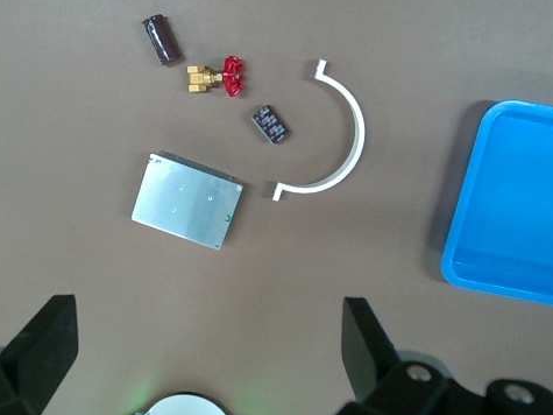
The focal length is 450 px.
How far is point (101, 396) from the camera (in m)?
0.714
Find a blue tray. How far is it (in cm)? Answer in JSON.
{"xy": [527, 233], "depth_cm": 62.9}
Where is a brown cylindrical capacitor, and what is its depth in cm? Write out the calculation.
Position in the image: (157, 26)
Edge pixels: (152, 16), (174, 62)
Size in pixels = √((174 - 152)² + (62 - 16)²) = 51 px
True size ≈ 6.5 cm
Depth = focal length · true size / size in pixels = 450 · 6.5 / 51 = 57.4 cm
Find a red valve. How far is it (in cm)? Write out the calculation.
Position in the image: (232, 72)
Edge pixels: (232, 56), (232, 96)
Size in pixels = 96 - 56 = 40 px
True size ≈ 5.0 cm
Depth = focal length · true size / size in pixels = 450 · 5.0 / 40 = 56.2 cm
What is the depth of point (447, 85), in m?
0.599
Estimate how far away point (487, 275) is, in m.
0.629
